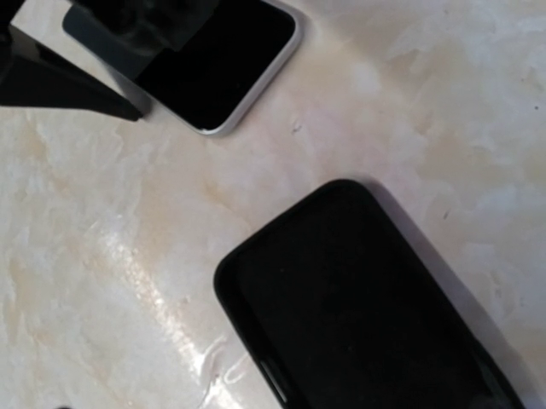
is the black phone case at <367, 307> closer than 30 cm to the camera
yes

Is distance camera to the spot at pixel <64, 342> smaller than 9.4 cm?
no

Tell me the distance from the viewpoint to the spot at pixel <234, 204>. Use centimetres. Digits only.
19.5

